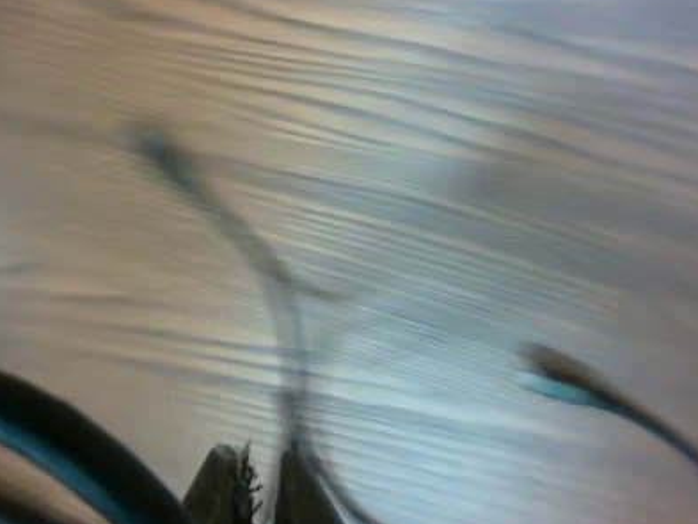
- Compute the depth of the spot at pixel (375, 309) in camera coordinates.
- 283 mm
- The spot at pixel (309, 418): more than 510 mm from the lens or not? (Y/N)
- N
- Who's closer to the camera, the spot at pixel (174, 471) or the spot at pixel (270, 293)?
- the spot at pixel (270, 293)
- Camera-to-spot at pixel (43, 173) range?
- 312 mm
